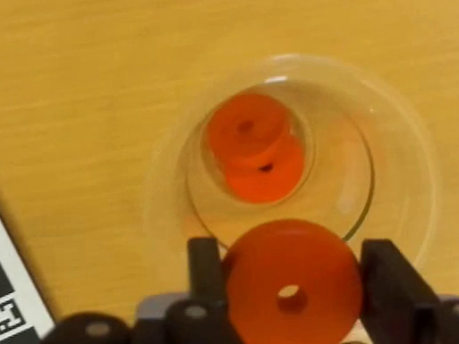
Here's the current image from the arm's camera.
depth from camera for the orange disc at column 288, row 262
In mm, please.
163 mm
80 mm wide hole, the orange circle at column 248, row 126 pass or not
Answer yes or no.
Yes
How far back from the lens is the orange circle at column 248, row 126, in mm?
292 mm
